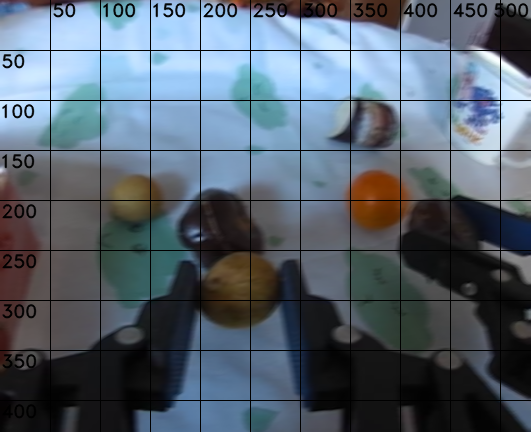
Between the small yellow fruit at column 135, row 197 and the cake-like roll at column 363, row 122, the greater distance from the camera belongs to the cake-like roll.
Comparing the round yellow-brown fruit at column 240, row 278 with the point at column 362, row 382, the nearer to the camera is the point at column 362, row 382.
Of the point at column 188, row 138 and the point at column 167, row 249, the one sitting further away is the point at column 188, row 138.
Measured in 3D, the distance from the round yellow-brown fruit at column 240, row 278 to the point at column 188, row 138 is 5.6 inches.
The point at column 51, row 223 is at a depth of 6.1 inches.
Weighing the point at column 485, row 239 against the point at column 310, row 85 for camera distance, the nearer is the point at column 485, row 239.
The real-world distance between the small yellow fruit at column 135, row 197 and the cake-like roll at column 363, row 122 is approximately 6.6 inches.
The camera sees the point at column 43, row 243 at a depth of 5.7 inches.
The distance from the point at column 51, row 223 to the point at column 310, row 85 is 9.4 inches.
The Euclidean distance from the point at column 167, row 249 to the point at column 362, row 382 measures 4.7 inches.
